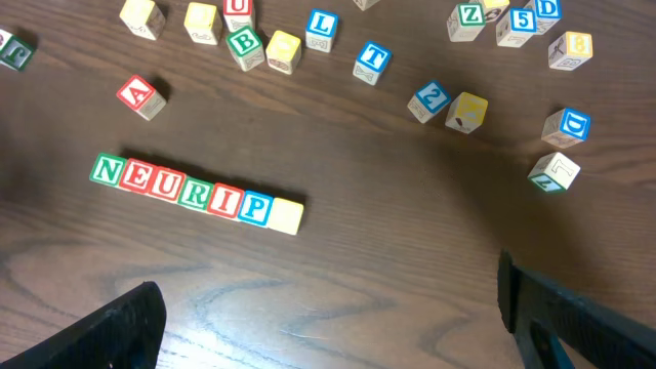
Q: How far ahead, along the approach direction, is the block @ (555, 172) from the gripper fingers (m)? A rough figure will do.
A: Something like 0.25 m.
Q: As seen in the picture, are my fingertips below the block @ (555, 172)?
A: Yes.
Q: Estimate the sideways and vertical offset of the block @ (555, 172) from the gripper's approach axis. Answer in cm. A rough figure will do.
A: Move the gripper 24 cm right and 6 cm down.
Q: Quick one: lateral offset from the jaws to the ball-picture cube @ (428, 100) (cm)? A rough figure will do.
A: Roughly 11 cm right.
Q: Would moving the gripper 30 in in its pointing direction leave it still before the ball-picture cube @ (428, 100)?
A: No
